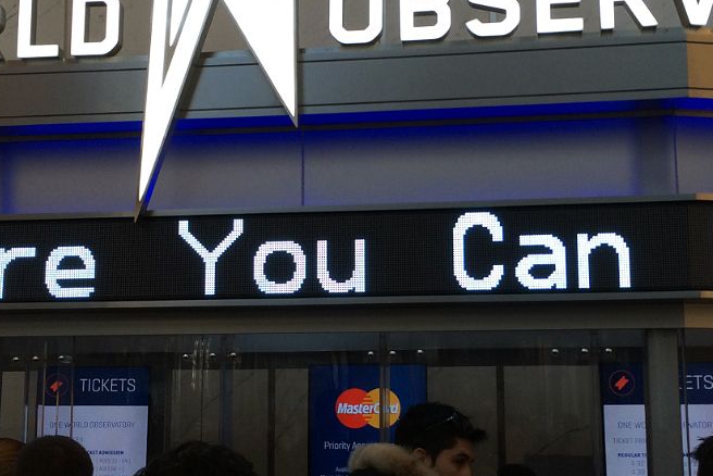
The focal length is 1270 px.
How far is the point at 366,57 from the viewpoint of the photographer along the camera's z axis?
22.8ft

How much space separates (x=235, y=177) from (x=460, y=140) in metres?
1.32

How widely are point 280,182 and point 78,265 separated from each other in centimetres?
124

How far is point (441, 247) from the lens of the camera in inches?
264

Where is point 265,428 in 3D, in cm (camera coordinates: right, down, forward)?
(-52, 109, 724)

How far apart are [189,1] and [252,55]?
544mm

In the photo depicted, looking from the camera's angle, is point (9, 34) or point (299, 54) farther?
point (9, 34)

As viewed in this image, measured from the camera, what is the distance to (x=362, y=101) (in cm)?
696

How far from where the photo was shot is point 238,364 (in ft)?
23.7

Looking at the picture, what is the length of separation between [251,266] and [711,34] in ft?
9.04

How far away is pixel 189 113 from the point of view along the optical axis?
711 centimetres

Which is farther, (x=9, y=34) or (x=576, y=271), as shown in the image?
(x=9, y=34)

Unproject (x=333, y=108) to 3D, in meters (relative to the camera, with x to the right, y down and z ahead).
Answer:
(-0.13, -0.72, 7.00)

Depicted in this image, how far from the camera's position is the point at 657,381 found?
676cm

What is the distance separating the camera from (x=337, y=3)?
7159 millimetres

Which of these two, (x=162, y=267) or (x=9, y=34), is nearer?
(x=162, y=267)

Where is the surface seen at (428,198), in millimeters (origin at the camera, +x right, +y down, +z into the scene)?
(409, -225, 7172)

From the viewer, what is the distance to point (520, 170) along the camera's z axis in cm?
715

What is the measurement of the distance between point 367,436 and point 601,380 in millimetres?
1341

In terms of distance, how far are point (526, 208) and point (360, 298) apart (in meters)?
1.00

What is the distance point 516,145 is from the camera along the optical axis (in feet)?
23.5
